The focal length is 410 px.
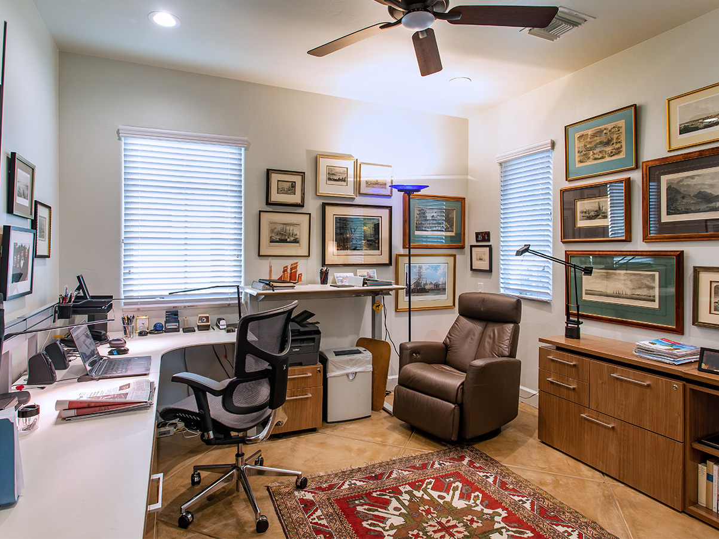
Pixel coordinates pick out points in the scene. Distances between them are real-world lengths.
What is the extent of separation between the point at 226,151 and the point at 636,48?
3.15 meters

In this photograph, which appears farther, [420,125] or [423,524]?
[420,125]

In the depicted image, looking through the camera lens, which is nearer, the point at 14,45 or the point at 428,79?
the point at 14,45

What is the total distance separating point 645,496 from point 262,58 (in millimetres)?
3750

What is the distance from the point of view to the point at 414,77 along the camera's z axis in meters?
3.38

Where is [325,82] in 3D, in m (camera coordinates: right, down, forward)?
(-0.29, -1.59, 3.50)

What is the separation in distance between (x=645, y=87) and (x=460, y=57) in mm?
1266

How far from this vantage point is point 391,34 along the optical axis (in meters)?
2.68

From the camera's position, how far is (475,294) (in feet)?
11.7

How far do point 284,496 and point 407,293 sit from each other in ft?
7.49

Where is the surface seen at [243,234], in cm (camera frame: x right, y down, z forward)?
(-100, -30, 351)

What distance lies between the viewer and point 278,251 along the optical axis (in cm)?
360

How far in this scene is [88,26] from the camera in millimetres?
2601

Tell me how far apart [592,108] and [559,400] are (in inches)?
87.1

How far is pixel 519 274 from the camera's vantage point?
393 centimetres

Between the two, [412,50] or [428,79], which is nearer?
[412,50]

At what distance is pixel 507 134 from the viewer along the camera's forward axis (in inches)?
157

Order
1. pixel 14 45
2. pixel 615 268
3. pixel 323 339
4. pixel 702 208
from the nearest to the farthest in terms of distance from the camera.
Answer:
1. pixel 14 45
2. pixel 702 208
3. pixel 615 268
4. pixel 323 339

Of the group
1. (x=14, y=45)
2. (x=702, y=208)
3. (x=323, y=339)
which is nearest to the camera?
(x=14, y=45)

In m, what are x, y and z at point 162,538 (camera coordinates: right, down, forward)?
(-0.94, 1.28, 1.94)

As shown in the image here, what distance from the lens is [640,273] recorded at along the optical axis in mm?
2903

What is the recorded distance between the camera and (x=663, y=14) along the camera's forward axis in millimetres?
2505

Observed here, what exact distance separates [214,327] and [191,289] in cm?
36
